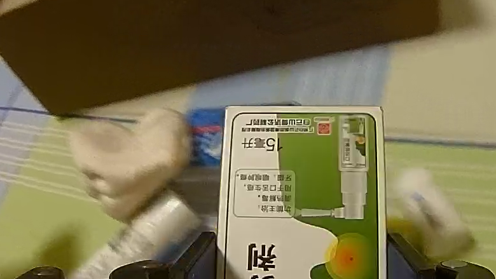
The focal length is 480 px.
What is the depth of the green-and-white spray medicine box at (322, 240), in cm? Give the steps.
True size: about 4.8 cm
Edge pixels: (218, 240), (385, 240)
Size in the image = 385 - 218 = 167 px
Distance = focal length * true size / size in the image = 480 * 4.8 / 167 = 13.8 cm
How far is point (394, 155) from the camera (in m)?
0.29
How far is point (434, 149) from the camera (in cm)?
28.8
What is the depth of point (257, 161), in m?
0.14
